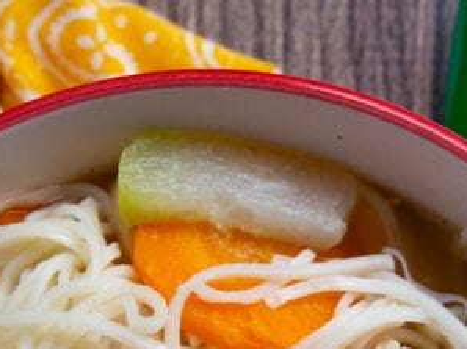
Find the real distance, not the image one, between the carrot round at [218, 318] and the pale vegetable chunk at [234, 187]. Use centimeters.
2.4 cm
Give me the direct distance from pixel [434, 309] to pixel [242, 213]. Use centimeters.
3.9 cm
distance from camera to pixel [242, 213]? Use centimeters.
33.3 cm
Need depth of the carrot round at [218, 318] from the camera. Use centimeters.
33.0 cm
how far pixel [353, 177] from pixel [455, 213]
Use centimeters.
2.0 cm
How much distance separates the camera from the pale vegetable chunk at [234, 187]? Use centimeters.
33.3 cm
